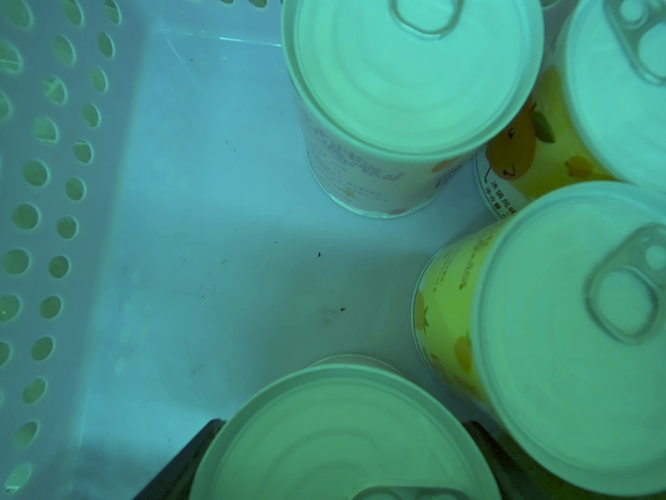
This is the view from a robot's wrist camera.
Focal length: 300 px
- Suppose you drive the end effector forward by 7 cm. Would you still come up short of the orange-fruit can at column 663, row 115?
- no
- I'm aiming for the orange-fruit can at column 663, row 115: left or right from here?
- right
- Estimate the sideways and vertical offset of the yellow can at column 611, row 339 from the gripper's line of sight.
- 7.3 cm to the right and 3.6 cm up
